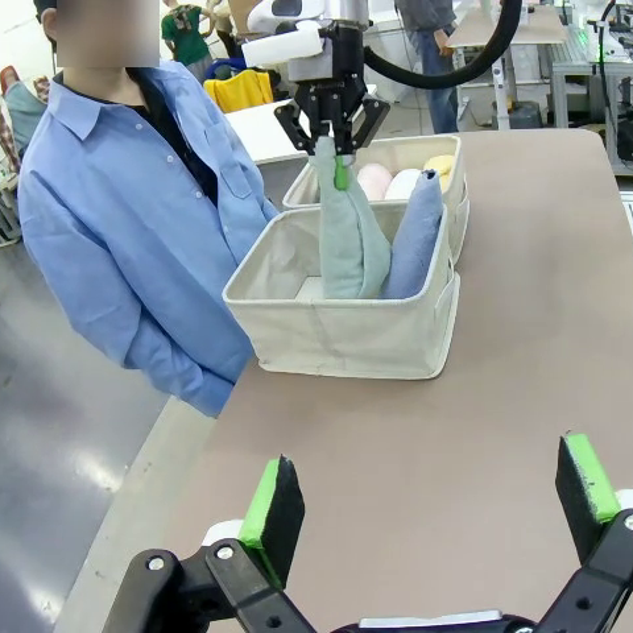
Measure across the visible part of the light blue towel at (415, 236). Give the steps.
Real size ≈ 5.4 cm
Edges: (397, 231), (435, 242)
Size in the image = √((435 − 397)² + (242 − 231)²) = 40 px
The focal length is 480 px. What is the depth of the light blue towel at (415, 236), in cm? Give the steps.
Depth = focal length × real size / size in the image = 480 × 5.4 / 40 = 64.8 cm
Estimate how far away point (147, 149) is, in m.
0.665
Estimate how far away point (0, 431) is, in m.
2.114
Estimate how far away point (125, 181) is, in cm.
64.3
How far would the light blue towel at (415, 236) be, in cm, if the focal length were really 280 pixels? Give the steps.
Depth = focal length × real size / size in the image = 280 × 5.4 / 40 = 37.8 cm
